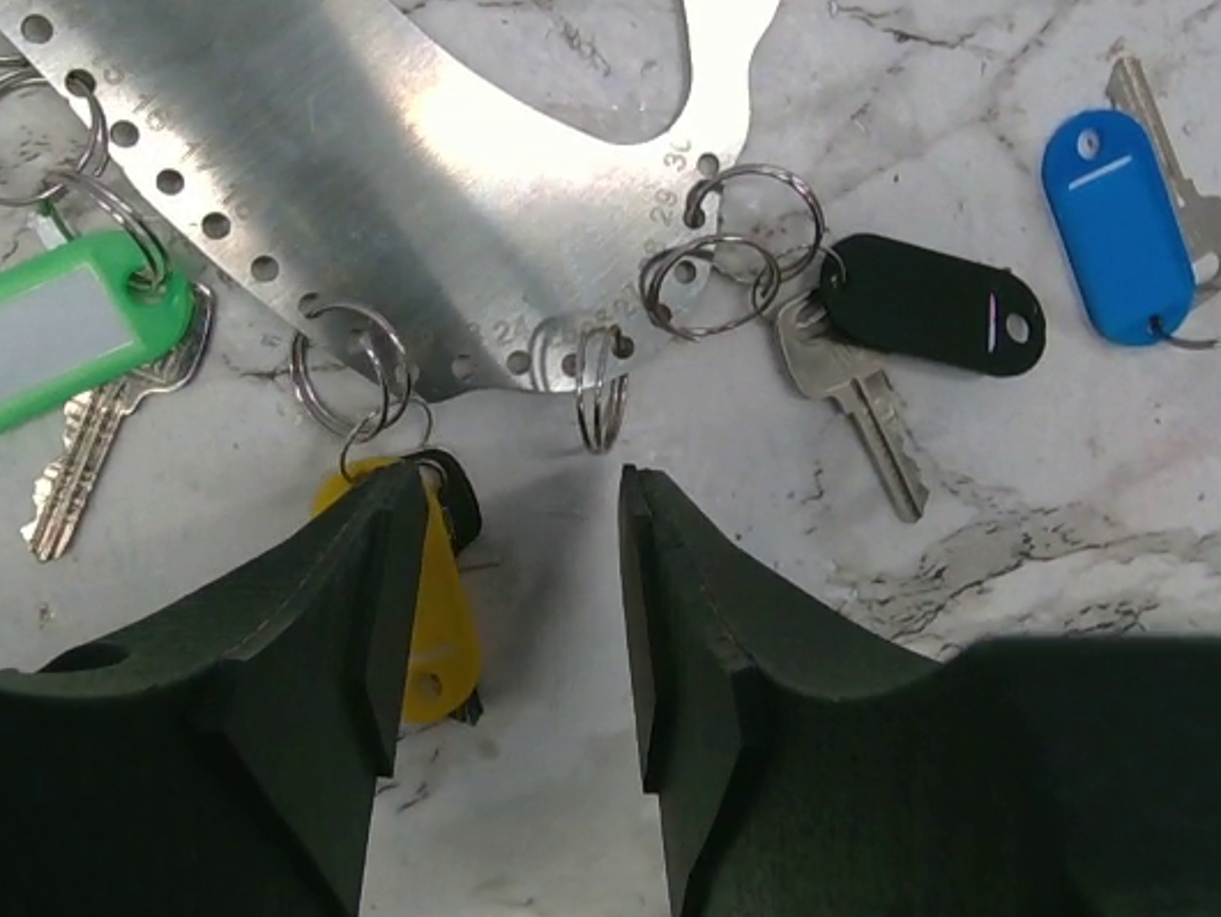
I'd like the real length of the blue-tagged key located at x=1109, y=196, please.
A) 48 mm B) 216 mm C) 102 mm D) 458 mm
A) 48 mm
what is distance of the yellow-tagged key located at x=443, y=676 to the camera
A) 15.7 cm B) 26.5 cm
A) 15.7 cm
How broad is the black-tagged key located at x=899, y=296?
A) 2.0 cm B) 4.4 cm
A) 2.0 cm
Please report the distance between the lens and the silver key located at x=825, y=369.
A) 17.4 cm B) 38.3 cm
A) 17.4 cm
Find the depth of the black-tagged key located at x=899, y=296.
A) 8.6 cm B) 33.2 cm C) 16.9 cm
C) 16.9 cm
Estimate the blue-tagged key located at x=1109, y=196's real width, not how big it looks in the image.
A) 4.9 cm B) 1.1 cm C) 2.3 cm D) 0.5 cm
C) 2.3 cm
